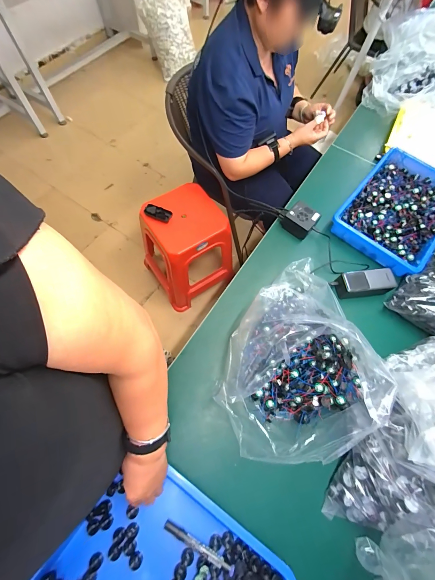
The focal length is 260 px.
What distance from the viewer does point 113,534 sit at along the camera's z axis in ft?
1.52

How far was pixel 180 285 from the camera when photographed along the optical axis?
1257 mm

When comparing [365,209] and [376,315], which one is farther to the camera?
[365,209]

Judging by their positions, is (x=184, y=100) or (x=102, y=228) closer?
(x=184, y=100)

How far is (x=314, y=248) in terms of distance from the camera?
71.4cm

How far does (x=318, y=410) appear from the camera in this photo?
52.5 centimetres

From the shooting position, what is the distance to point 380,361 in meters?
0.44

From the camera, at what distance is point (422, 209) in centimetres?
71.9

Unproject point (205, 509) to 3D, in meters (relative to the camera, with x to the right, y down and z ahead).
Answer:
(-0.023, 0.409, 0.488)

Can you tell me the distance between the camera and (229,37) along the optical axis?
79.6 centimetres

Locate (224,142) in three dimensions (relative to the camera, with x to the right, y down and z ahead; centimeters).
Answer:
(2.2, -49.0, 85.7)

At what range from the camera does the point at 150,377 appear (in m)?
0.30

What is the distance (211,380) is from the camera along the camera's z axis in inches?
23.02

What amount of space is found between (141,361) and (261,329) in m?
0.33

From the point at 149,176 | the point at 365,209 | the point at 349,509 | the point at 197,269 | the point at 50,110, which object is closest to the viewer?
the point at 349,509

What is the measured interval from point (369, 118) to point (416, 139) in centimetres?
18.7

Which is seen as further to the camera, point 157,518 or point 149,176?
point 149,176

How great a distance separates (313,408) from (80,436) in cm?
42.3

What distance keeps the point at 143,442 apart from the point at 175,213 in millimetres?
874

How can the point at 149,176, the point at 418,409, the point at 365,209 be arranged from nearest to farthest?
the point at 418,409, the point at 365,209, the point at 149,176

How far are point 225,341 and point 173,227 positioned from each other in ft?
1.93

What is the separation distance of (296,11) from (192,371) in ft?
3.21

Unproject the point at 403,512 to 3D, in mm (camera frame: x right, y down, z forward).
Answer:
(297, 356, 420)
